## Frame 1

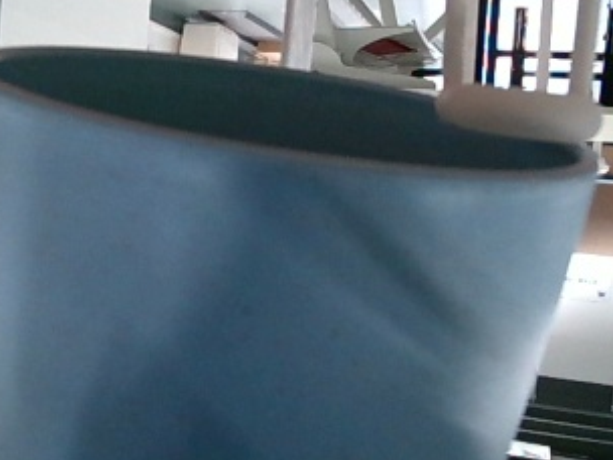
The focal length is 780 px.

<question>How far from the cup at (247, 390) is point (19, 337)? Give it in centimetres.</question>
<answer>approximately 2.4 cm</answer>
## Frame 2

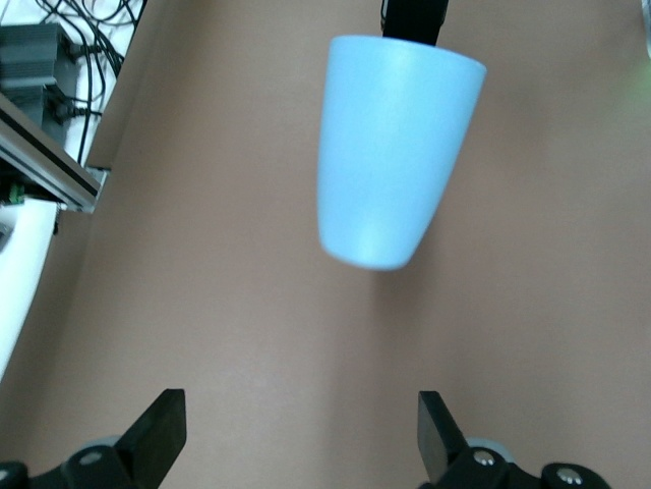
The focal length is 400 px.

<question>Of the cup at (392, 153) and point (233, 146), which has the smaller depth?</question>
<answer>the cup at (392, 153)</answer>
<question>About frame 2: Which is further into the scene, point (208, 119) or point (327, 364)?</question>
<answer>point (208, 119)</answer>
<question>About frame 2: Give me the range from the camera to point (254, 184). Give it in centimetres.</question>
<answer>approximately 59.8 cm</answer>
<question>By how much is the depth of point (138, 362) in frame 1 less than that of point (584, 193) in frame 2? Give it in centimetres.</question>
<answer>54.5 cm</answer>
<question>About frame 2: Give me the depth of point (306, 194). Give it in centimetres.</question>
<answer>approximately 59.8 cm</answer>
